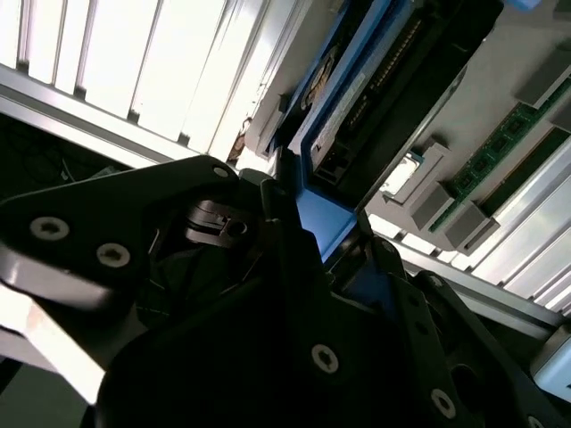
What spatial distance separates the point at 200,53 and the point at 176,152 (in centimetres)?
7.7

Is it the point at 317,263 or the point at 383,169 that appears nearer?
the point at 317,263

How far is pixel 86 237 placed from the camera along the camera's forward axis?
67 mm

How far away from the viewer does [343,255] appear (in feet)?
0.430

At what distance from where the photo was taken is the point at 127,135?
0.882 feet

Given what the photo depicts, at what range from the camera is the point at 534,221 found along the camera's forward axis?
0.982 feet

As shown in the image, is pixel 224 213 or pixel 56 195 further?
pixel 224 213

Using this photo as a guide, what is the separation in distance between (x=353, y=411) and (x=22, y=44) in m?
0.298

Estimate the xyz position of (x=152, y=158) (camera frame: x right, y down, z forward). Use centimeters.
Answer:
(-10.5, -4.3, 28.0)

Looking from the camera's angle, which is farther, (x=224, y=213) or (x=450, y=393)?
(x=224, y=213)

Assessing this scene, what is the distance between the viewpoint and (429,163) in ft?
0.844

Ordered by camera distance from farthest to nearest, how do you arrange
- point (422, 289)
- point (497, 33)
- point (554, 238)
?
point (554, 238), point (497, 33), point (422, 289)

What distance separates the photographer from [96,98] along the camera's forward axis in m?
0.255

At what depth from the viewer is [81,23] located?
230 mm

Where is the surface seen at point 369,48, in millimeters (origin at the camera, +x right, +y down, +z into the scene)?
(30, -58, 124)

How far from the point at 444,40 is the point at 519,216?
9.98 inches

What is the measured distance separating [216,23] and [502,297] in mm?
354

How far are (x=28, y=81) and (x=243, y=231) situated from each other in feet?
0.792

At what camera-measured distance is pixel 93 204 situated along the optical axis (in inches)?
2.95

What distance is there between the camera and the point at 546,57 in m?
0.224

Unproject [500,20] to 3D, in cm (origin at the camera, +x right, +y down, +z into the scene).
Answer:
(13.4, -11.8, 21.6)

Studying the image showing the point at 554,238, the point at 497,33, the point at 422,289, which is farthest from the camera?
the point at 554,238
